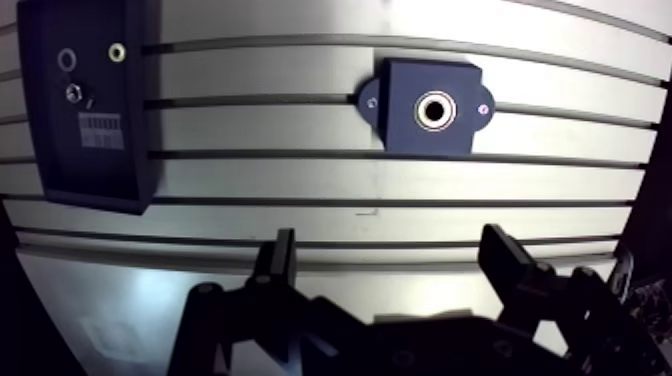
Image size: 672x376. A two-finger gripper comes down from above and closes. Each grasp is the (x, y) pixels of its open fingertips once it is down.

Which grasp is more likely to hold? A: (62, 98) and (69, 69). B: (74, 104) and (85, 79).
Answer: B

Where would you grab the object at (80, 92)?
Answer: [[76, 106], [84, 77]]

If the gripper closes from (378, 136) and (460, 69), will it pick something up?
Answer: No

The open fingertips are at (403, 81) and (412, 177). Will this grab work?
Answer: No

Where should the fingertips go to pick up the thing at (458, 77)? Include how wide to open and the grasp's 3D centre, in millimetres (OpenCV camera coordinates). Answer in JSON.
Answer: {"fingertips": [[377, 147], [390, 49]], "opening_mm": 84, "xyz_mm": [51, -75, 303]}

